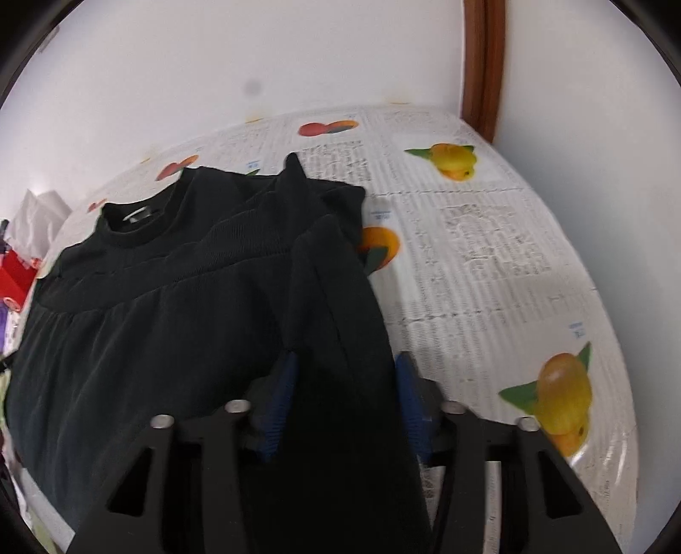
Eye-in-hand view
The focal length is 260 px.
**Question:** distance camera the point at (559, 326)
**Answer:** The camera is separated from the point at (559, 326) by 0.134 m.

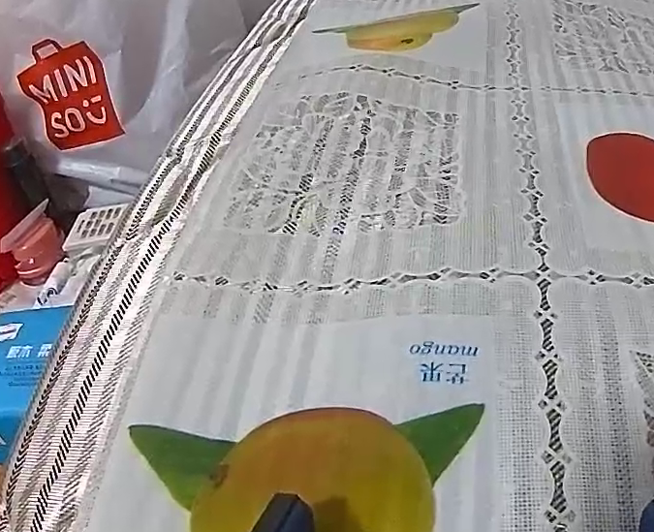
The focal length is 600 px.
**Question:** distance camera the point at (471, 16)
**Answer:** The camera is separated from the point at (471, 16) by 0.306 m.

